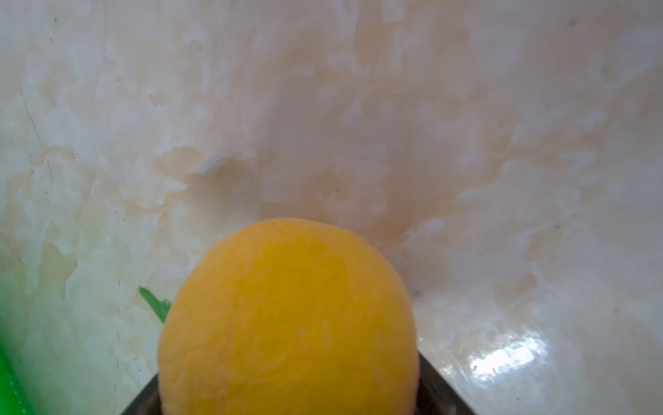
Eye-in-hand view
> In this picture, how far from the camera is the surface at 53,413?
17.3 cm, roughly.
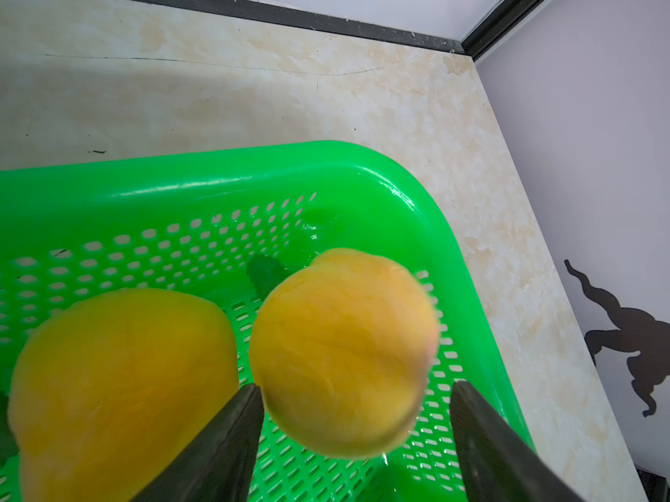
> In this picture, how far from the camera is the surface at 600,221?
41.0 cm, roughly.
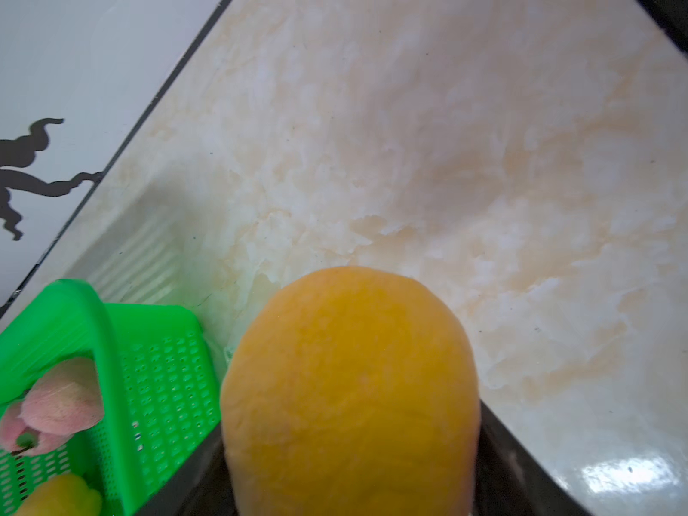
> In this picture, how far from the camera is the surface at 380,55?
20.0 cm, roughly.
